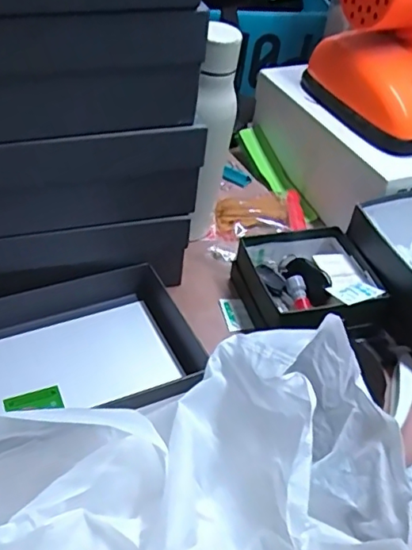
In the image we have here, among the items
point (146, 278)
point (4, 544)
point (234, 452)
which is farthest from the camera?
point (146, 278)

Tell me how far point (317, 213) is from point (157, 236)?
27.2 cm

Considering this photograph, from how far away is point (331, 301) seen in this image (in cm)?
56.1

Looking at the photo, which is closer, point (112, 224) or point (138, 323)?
point (112, 224)

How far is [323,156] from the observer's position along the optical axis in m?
0.729

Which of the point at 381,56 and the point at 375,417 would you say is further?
the point at 381,56

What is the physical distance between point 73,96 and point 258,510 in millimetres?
340

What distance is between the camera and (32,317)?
0.546 metres

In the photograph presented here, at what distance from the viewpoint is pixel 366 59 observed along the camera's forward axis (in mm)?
705

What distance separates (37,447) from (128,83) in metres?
0.283

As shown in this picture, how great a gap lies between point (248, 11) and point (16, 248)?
59.7cm

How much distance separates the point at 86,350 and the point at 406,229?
15.61 inches

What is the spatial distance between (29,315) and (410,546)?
0.393m

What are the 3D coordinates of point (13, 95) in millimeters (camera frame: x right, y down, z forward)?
(-144, -133, 407)

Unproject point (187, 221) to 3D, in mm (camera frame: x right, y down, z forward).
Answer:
(-20, -53, 562)

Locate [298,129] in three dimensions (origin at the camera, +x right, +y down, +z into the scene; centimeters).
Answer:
(12.5, -19.9, 78.2)

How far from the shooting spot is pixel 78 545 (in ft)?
1.092

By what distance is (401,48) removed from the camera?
2.286 ft

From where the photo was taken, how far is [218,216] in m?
0.708

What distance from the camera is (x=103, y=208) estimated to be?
516 millimetres

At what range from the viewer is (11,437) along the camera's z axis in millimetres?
345

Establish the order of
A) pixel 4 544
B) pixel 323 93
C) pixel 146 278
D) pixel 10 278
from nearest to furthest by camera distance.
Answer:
pixel 4 544
pixel 10 278
pixel 146 278
pixel 323 93

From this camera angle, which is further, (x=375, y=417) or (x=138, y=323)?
(x=138, y=323)
